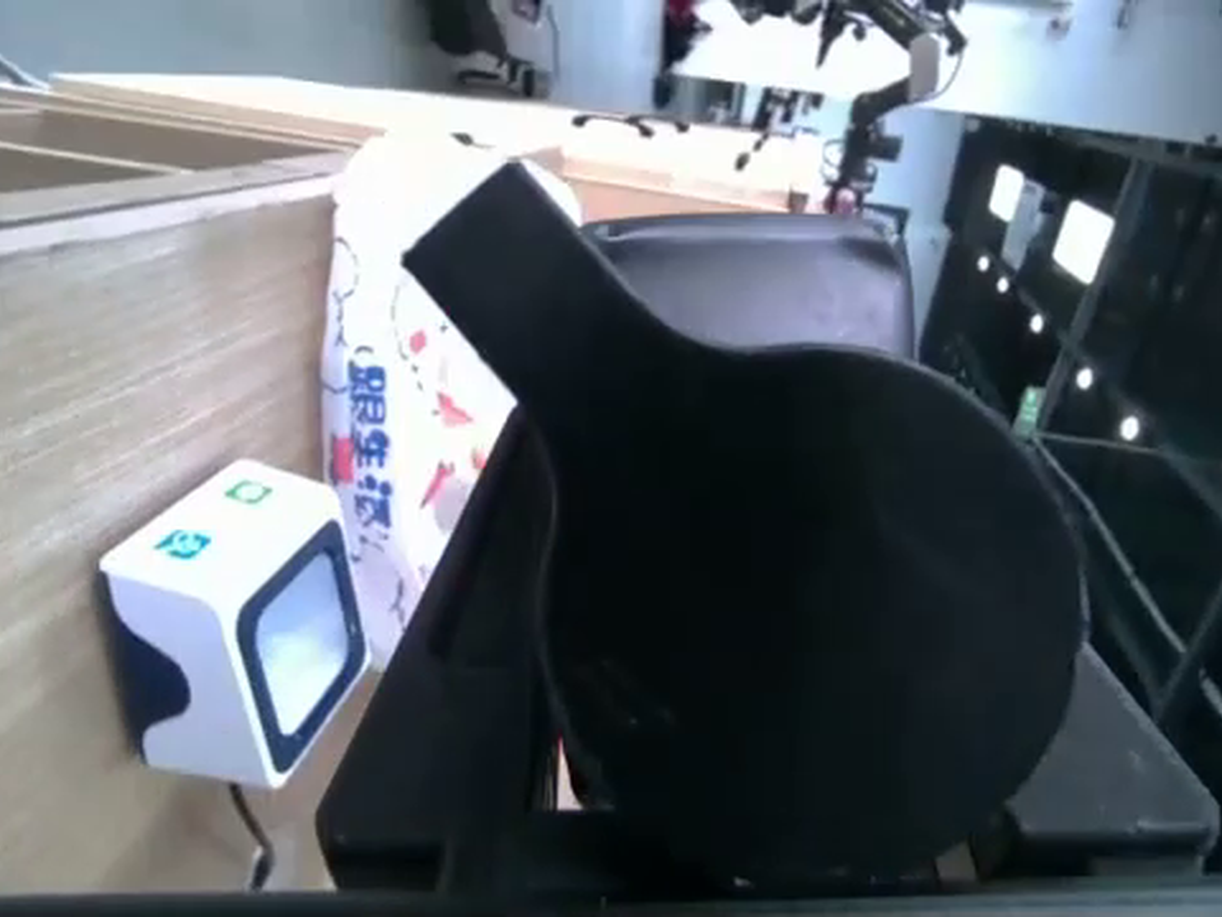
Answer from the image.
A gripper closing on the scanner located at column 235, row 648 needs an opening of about 104 mm.
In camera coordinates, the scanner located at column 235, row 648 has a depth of 324 mm.
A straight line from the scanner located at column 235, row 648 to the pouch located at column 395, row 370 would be 168 mm long.
